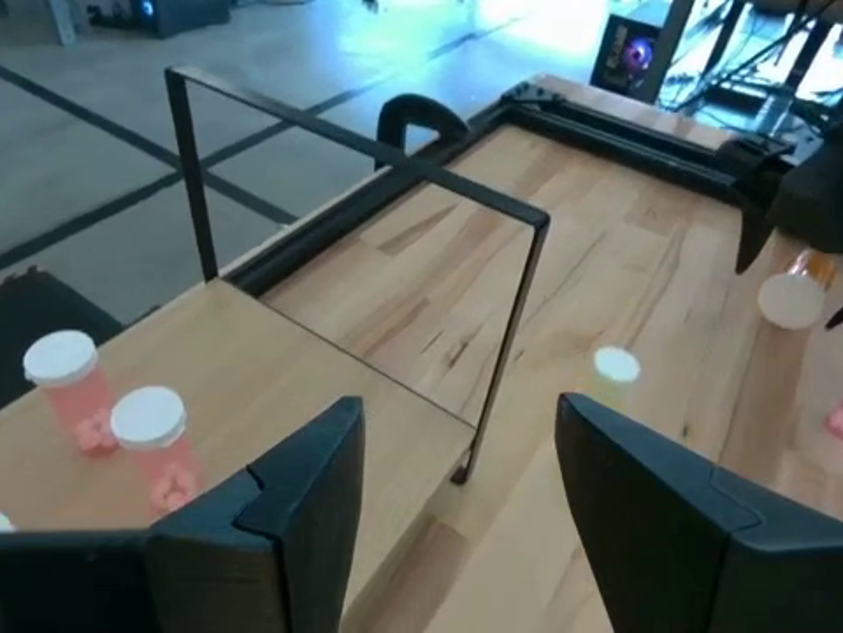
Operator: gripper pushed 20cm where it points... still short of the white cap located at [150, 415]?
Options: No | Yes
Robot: No
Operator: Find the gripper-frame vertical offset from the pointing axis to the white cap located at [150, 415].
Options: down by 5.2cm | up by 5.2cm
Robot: down by 5.2cm
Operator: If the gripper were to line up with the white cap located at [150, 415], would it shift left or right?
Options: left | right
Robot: left
